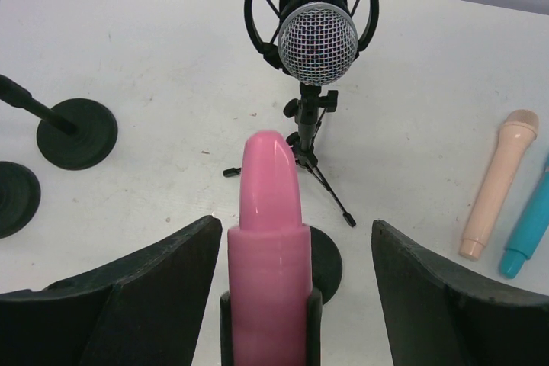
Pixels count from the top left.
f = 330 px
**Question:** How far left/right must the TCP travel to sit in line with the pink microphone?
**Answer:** Left: 0.7cm

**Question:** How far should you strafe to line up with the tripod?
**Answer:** Right: 0.5cm

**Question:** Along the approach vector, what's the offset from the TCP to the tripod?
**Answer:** 18.0cm

